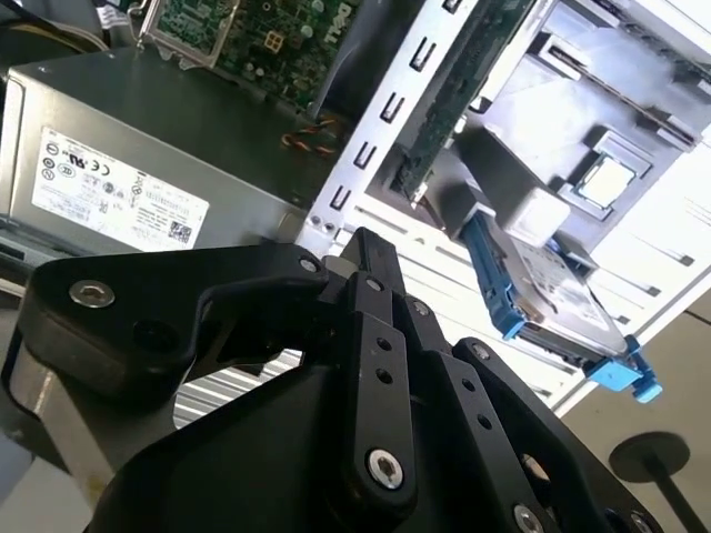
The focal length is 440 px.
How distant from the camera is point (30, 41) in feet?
1.019

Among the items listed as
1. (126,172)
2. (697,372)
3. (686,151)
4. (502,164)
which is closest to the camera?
(126,172)

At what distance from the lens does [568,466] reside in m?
0.086

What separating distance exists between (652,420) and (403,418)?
6.941 feet

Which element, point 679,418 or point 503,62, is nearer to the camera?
point 503,62

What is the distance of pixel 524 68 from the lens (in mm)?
315

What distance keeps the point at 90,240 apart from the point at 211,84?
0.447 feet

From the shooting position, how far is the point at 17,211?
8.50 inches

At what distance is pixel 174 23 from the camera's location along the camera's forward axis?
297mm

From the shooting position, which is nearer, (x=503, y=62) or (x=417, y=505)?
(x=417, y=505)

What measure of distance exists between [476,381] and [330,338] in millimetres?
35

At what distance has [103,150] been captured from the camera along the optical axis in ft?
0.653

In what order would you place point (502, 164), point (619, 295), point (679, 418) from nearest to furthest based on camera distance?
point (502, 164) → point (619, 295) → point (679, 418)

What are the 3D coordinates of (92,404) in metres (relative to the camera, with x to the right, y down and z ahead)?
(-0.040, 0.021, 0.066)

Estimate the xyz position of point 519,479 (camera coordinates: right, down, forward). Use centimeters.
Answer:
(2.7, 3.5, 7.2)

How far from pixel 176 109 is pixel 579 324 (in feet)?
0.883

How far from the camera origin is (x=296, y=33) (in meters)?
0.299

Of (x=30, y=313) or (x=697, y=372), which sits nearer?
(x=30, y=313)

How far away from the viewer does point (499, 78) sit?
0.832ft

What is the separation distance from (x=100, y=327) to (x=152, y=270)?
0.019 metres

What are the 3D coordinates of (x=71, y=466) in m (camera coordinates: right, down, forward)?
(-0.043, 0.030, 0.065)

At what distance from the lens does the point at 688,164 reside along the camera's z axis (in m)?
0.360

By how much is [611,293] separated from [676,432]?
1.831 m
